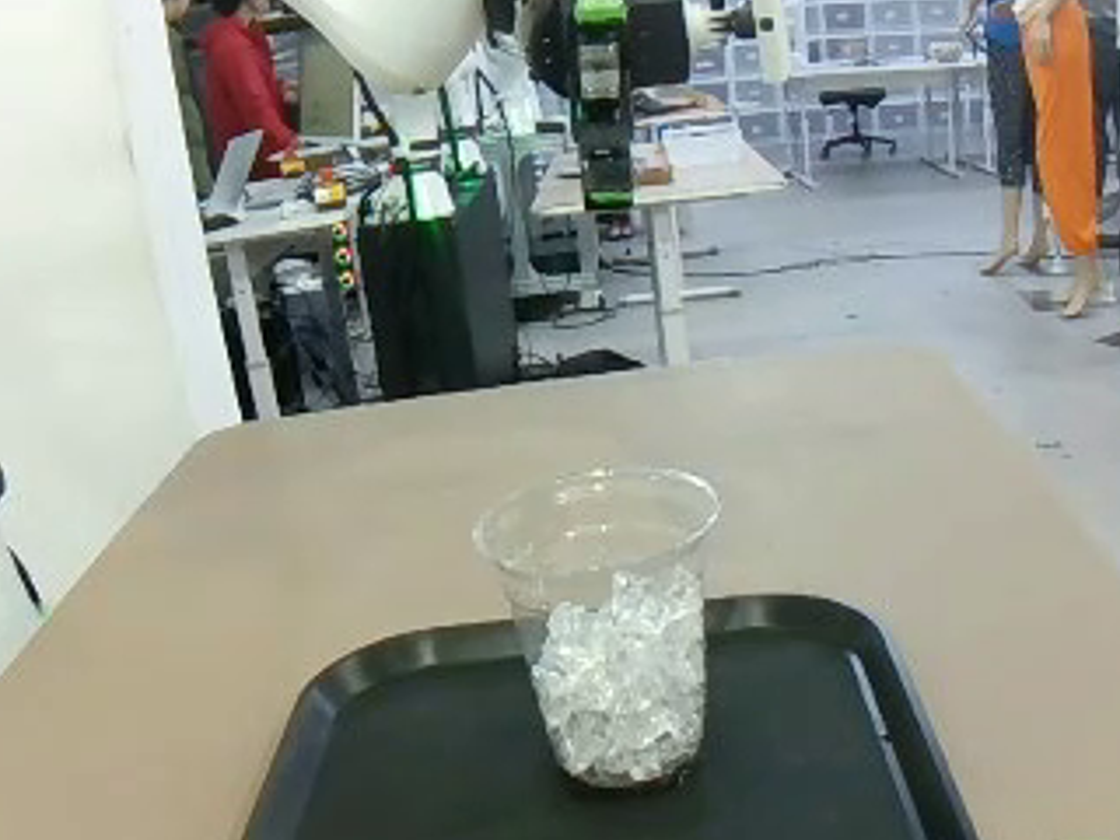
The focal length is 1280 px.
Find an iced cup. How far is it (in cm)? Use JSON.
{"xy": [614, 628], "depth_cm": 42.7}
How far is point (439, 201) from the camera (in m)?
2.927
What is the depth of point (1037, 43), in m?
3.954
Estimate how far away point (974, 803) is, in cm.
42.2
